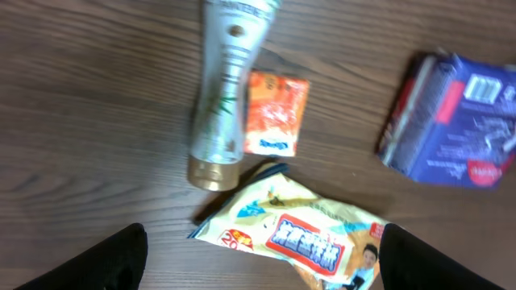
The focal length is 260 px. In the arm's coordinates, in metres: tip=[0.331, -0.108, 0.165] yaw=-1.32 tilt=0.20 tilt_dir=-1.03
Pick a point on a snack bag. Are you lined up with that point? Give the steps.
Snack bag: pixel (278, 93)
Going straight down, the gripper lands at: (228, 129)
Gap right in the image ≈ 0.046 m
Gap up in the image ≈ 0.022 m
Image right, in the arm's axes = (cos(yaw), sin(yaw)) = (cos(-1.32), sin(-1.32)) = (0.248, -0.969)
Image up, in the arm's axes = (-sin(yaw), cos(yaw)) = (0.969, 0.248)
Move = gap right · image right + gap up · image up = 0.046 · (0.248, -0.969) + 0.022 · (0.969, 0.248) = (0.033, -0.039) m
New position = tip + move = (0.331, -0.108) + (0.033, -0.039) = (0.364, -0.147) m
Length of the move = √(0.033² + (-0.039)²) = 0.051 m
Lined up (within 0.02 m)? 0.051 ≥ 0.02, so no
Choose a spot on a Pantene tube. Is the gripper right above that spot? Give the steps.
Pantene tube: pixel (237, 19)
Going straight down, the gripper lands at: (228, 129)
Gap right in the image ≈ 0.010 m
Gap up in the image ≈ 0.078 m
Image right, in the arm's axes = (cos(yaw), sin(yaw)) = (cos(-1.32), sin(-1.32)) = (0.248, -0.969)
Image up, in the arm's axes = (-sin(yaw), cos(yaw)) = (0.969, 0.248)
Move = gap right · image right + gap up · image up = 0.010 · (0.248, -0.969) + 0.078 · (0.969, 0.248) = (0.078, 0.010) m
New position = tip + move = (0.331, -0.108) + (0.078, 0.010) = (0.409, -0.098) m
Length of the move = √(0.078² + 0.010²) = 0.079 m
Lined up (within 0.02 m)? 0.079 ≥ 0.02, so no
